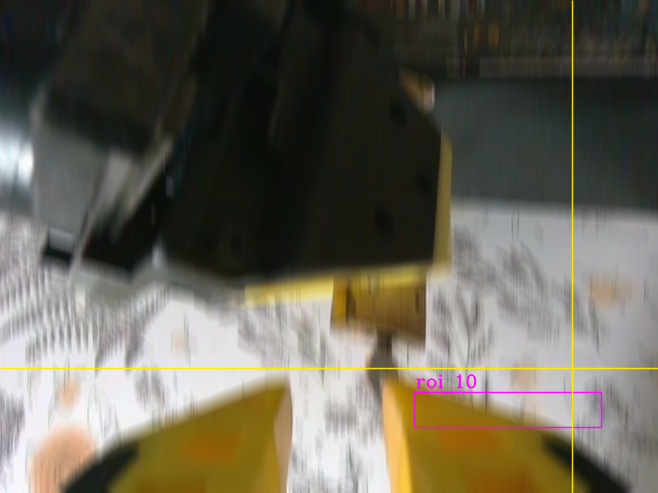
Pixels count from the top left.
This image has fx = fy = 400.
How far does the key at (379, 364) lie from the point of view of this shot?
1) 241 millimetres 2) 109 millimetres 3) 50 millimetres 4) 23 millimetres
2
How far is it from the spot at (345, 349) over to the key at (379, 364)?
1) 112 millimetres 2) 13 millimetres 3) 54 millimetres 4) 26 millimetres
1
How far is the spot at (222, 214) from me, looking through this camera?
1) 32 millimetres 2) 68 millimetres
2
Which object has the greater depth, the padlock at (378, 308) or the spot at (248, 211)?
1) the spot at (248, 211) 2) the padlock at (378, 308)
2
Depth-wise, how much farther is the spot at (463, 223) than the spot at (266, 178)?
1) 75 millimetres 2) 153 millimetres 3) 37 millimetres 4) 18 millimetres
2
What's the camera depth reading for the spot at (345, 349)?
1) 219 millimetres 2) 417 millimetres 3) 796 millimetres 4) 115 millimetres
1
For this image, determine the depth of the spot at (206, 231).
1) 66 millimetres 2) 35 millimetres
1
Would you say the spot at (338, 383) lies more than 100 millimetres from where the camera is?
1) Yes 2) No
1
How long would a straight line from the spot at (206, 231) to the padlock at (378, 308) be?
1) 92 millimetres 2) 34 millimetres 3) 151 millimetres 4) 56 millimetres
4
